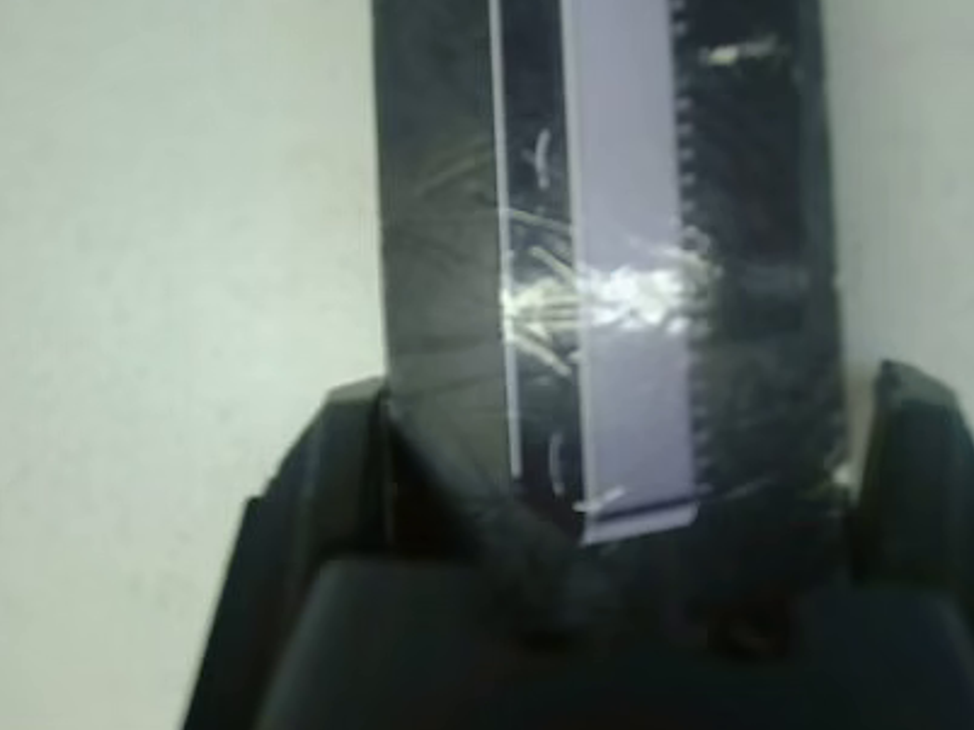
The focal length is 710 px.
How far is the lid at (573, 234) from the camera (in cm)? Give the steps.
True span ≈ 5.5 cm
Edges: (385, 241), (833, 225)
Span in the image = √((833 − 385)² + (241 − 225)²) = 448 px
Distance = focal length × true span ÷ span in the image = 710 × 5.5 ÷ 448 = 8.7 cm
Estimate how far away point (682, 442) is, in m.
0.084
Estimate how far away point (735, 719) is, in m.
0.049
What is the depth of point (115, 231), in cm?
12.6
